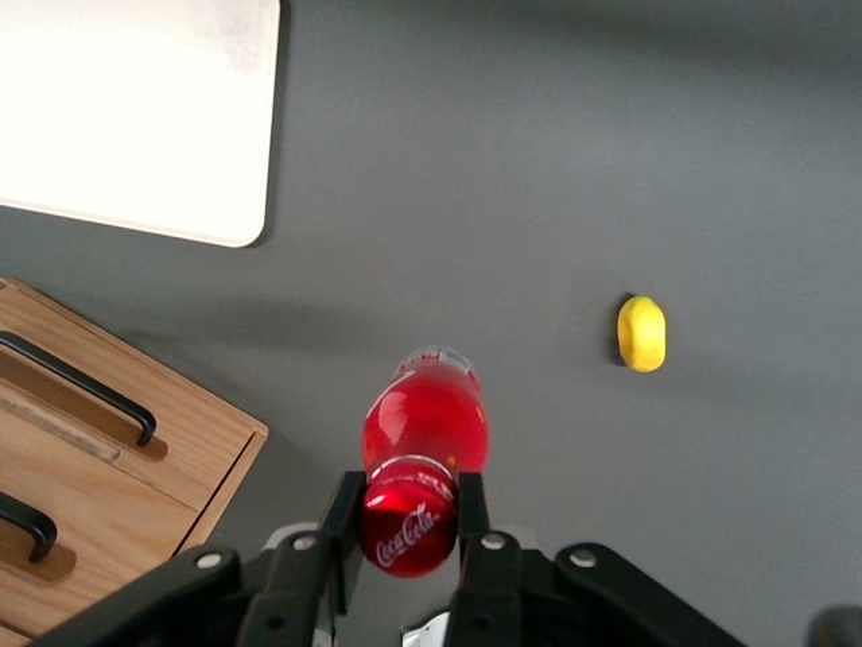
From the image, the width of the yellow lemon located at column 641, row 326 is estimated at 4.8 cm.
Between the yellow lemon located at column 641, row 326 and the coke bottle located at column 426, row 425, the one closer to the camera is the coke bottle.
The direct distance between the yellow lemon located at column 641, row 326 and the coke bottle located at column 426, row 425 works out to 42.1 cm.
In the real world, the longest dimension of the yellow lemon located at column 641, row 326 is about 8.1 cm.
